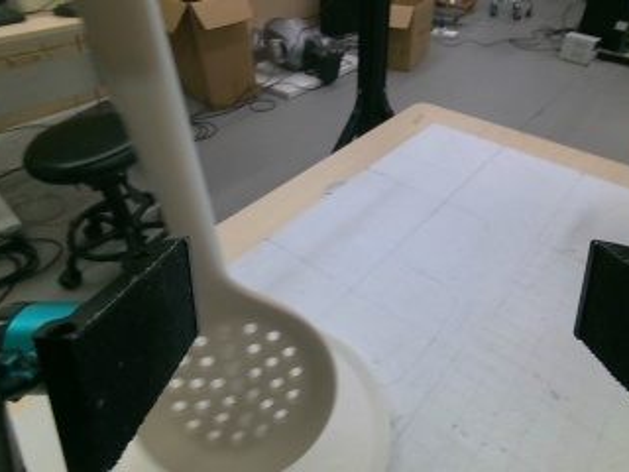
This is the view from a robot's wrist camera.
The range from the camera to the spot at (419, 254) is 1.6 feet.
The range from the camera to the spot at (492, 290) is 1.5 feet.
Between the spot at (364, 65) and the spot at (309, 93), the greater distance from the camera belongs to the spot at (309, 93).
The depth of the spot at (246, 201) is 5.6 feet.
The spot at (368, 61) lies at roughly 4.8 feet from the camera.
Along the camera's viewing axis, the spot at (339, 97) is 7.9 feet out.
